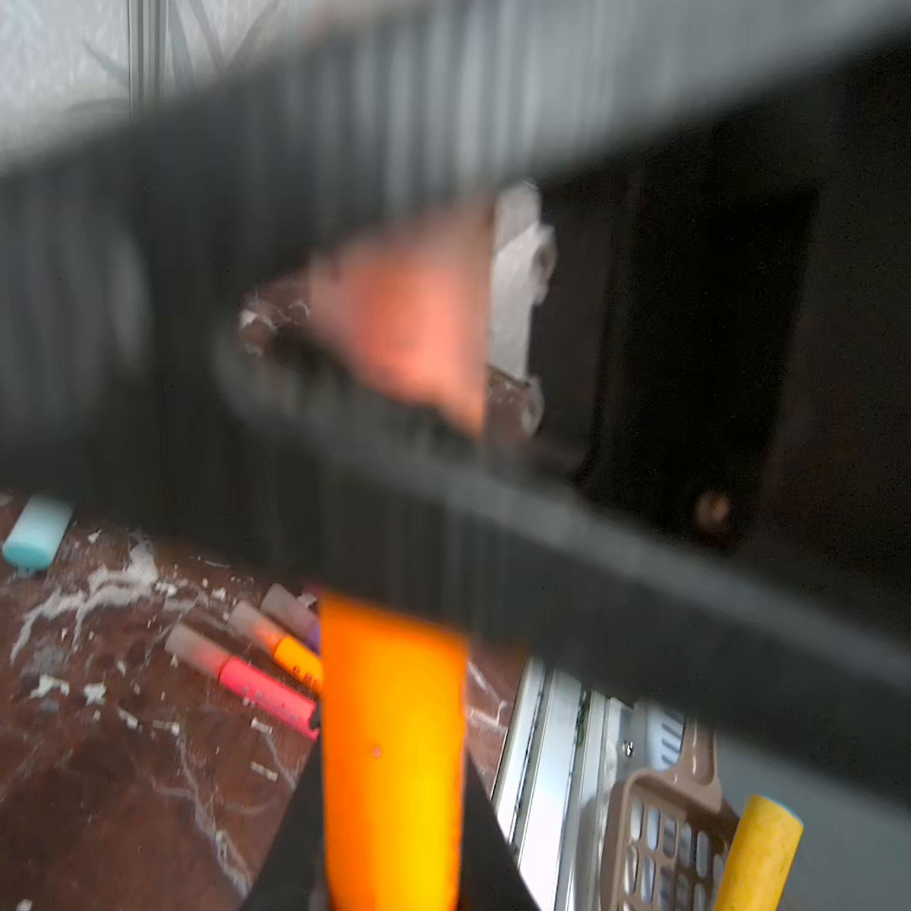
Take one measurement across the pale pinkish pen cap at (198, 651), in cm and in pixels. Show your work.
Actual size ≈ 3.7 cm
Opposite edges: (168, 634), (223, 666)
Size in pixels = √((223 - 168)² + (666 - 634)²) = 64 px
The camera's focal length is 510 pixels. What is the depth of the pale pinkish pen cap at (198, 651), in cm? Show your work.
Distance = focal length × actual size / size in pixels = 510 × 3.7 / 64 = 29.5 cm
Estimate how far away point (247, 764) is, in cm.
27.3
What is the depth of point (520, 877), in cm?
6.0
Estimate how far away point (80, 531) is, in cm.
33.0
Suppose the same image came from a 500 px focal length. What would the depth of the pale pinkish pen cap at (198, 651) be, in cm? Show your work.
Distance = focal length × actual size / size in pixels = 500 × 3.7 / 64 = 28.9 cm
